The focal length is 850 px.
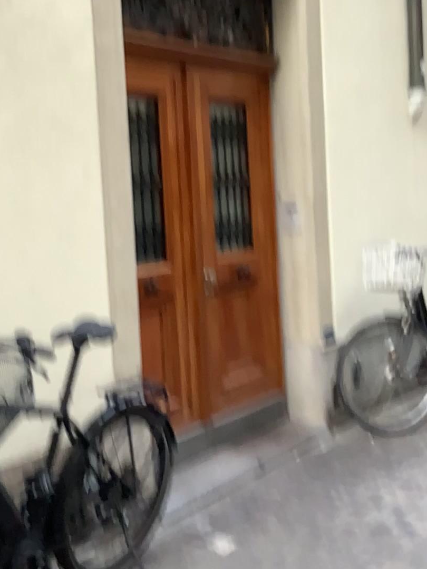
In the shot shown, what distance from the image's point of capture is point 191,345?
458cm

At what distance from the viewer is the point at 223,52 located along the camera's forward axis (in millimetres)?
4728

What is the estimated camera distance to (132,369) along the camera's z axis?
373 centimetres

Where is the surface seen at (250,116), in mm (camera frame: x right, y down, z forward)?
(219, -986, 4972)

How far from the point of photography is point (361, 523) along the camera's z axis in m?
3.87

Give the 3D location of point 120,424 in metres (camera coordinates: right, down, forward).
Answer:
(-0.40, 0.60, 3.66)

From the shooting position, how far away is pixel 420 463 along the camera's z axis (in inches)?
183

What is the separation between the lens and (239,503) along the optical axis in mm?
4101

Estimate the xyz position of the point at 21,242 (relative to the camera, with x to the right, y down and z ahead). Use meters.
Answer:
(-0.73, -0.16, 3.21)

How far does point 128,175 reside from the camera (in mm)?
3794

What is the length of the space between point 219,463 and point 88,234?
1697 millimetres

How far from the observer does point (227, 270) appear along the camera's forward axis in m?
4.84

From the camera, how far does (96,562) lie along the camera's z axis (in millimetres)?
3443
